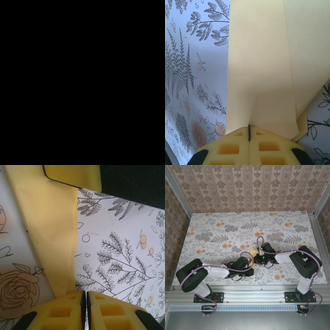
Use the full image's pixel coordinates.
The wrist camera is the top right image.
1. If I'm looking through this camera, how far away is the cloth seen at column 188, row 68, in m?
~0.153 m
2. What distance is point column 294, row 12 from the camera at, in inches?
~2.4 in
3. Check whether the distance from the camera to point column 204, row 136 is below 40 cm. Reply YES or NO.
YES
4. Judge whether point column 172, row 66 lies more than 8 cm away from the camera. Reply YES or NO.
YES
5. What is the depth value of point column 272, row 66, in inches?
~2.8 in
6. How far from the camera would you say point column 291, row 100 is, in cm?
~6.7 cm
